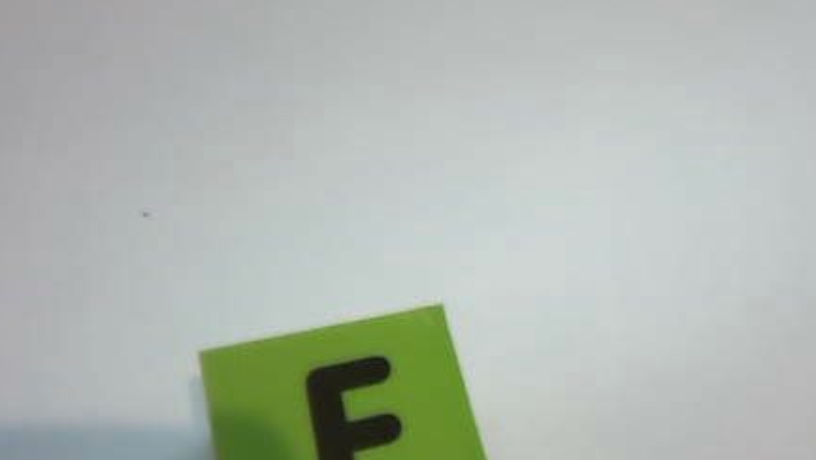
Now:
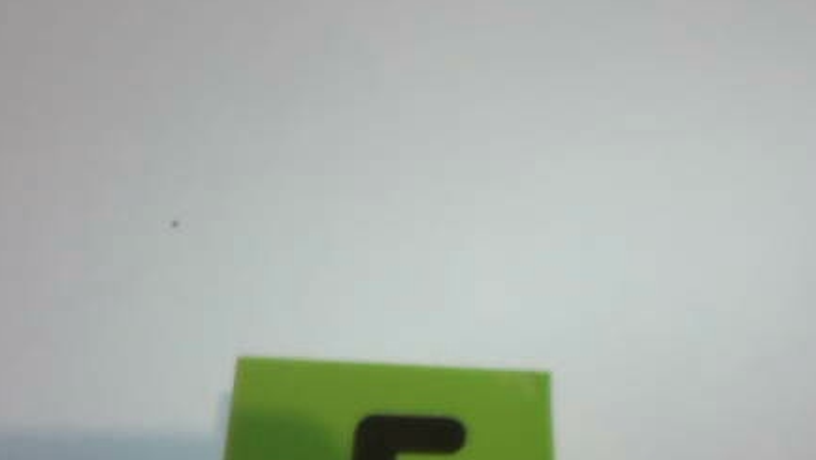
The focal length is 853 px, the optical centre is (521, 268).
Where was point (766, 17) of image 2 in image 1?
[655, 17]
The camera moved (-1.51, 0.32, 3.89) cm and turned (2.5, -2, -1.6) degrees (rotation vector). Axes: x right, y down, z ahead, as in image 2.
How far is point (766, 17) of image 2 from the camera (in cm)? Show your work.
In image 1: (655, 17)
Lens distortion: small
Corrected for the turn = (655, 17) rotated by (-2.5, 2, 1.6) degrees = (690, 60)
Shift in x = 690 - 766 = -76 px
Pixels from centre = 690 - 521 = 169 px
Depth = (focal length * move right - pixels from centre * move ahead) / shift = (853 * (-1.51) - 169 * 3.89) / (-76) = (-1288.03 - 657.41) / (-76) = -1945.44 / (-76) = 25.6 cm
